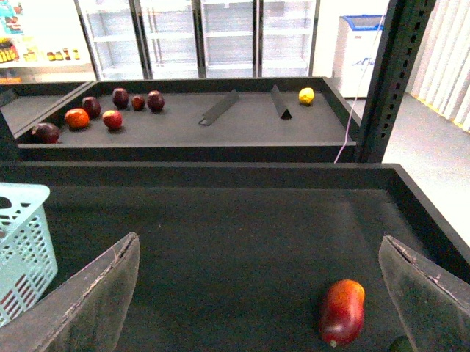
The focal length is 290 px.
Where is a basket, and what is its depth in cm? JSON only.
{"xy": [28, 267], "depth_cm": 48.3}
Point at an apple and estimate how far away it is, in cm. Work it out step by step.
Pixel: (111, 117)
Opposite edges: (103, 119), (122, 119)
Size in pixels = 122 - 103 = 19 px
Actual size ≈ 7.1 cm
Depth = focal length × actual size / size in pixels = 290 × 7.1 / 19 = 108.4 cm
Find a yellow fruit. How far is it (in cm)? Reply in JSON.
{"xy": [305, 95], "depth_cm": 132.1}
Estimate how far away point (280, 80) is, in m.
1.48
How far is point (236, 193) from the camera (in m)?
0.80
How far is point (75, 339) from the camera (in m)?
0.07
